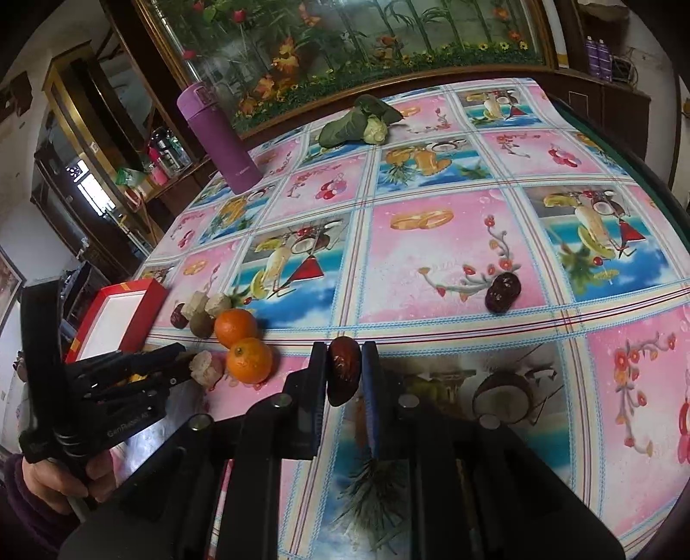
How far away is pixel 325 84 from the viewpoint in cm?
102.5

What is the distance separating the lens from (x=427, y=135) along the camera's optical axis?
1.086 ft

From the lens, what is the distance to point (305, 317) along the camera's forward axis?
0.194 meters

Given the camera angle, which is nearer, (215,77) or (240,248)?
(240,248)

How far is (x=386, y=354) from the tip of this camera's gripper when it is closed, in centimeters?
3.4

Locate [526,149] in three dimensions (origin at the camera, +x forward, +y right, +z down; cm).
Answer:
(23.0, 22.2, -16.2)

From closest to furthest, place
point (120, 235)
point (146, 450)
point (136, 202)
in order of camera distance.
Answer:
1. point (146, 450)
2. point (136, 202)
3. point (120, 235)

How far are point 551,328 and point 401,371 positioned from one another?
0.094 m

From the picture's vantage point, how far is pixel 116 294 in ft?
1.227

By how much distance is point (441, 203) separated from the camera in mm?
218

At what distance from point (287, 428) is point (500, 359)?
0.115 m

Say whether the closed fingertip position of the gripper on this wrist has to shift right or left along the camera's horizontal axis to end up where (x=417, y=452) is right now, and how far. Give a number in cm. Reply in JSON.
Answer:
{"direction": "right", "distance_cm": 1.7}

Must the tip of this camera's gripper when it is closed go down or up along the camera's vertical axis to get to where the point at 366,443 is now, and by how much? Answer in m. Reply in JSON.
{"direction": "down", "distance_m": 0.047}

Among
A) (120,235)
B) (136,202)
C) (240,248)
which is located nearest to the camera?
(240,248)

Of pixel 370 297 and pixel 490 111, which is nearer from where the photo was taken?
pixel 370 297

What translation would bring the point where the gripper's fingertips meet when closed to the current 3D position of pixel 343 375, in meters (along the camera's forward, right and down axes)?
(-0.022, 0.000, 0.002)

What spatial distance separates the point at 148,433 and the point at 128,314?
0.234m

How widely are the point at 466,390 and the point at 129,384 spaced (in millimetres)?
207

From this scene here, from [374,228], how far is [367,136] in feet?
0.688

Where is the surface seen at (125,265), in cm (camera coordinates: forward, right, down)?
(286.1, -309.6, -27.6)

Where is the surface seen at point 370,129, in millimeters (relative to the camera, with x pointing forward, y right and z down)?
(340, 42, -227)

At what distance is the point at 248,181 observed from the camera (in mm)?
434

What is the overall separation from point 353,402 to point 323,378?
0.060m

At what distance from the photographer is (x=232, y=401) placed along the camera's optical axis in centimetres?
16.8

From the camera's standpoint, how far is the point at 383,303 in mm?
176

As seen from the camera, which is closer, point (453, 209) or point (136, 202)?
point (453, 209)

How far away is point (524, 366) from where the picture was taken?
0.370ft
